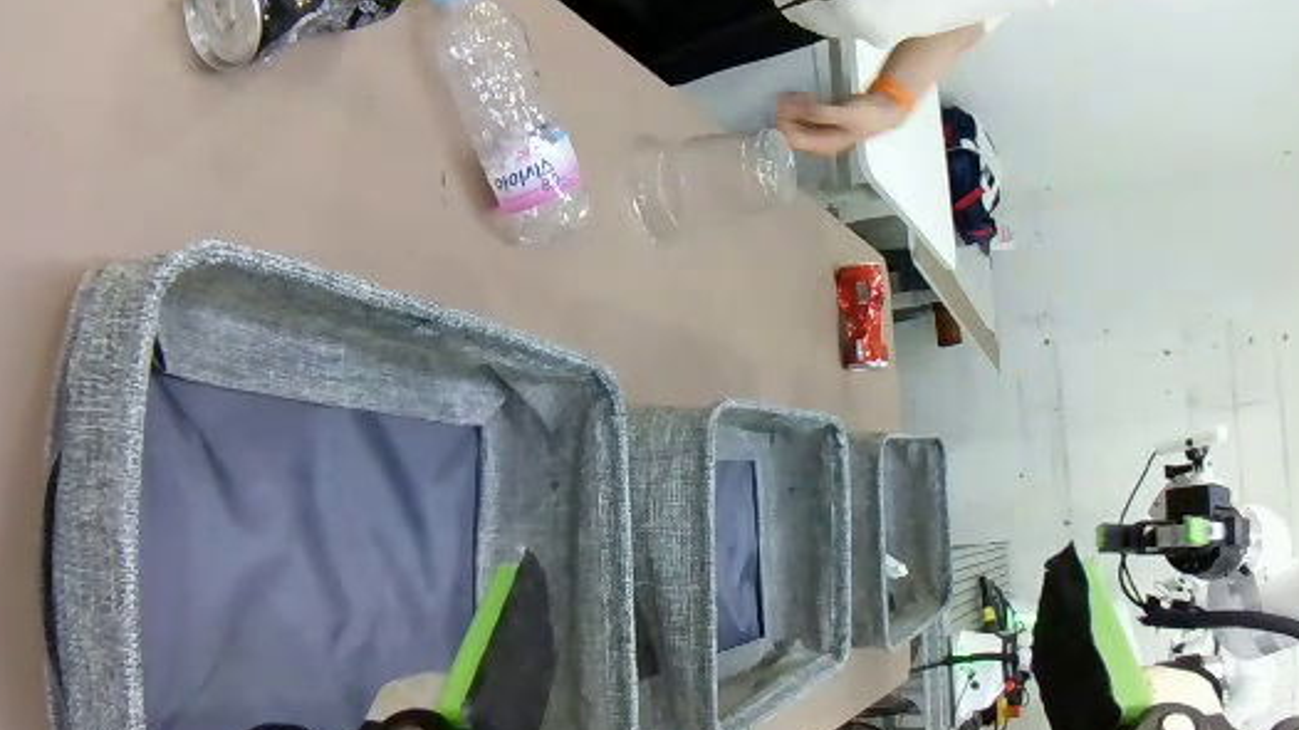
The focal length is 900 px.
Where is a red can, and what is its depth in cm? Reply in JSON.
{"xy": [859, 313], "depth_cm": 105.6}
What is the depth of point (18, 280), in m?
0.250
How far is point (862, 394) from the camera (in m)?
1.108
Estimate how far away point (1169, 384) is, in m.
3.349
